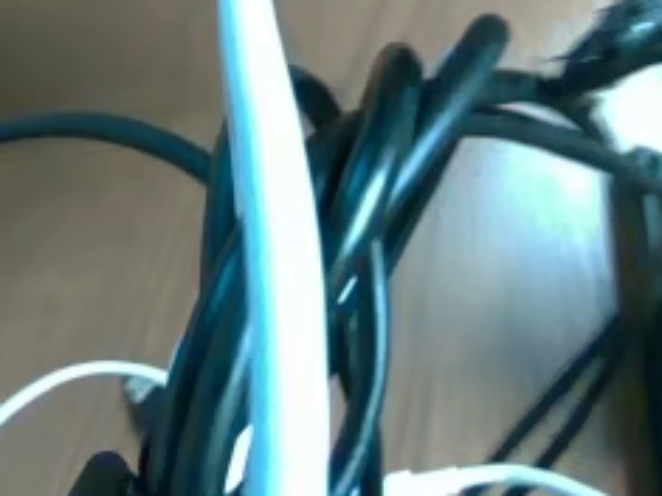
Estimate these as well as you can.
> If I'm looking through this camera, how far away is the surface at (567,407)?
17.9 inches
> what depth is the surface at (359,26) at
22.9 inches
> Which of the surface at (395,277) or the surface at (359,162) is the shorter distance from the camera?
the surface at (359,162)
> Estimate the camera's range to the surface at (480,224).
20.2 inches
